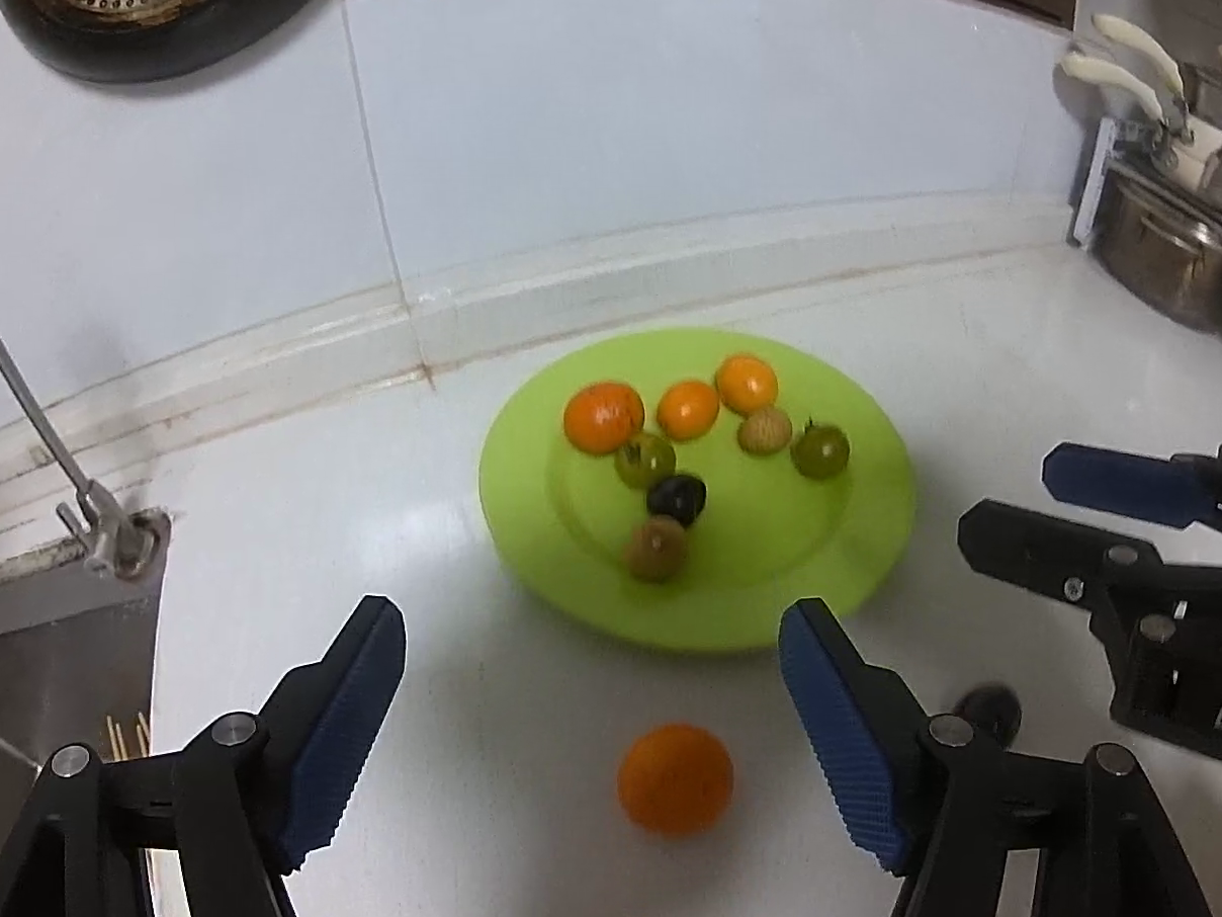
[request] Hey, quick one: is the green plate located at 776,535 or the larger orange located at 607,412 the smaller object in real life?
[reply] larger orange
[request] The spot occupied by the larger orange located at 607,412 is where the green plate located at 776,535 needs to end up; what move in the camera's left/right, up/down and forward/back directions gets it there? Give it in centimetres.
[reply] left 7.8 / up 5.8 / forward 2.5
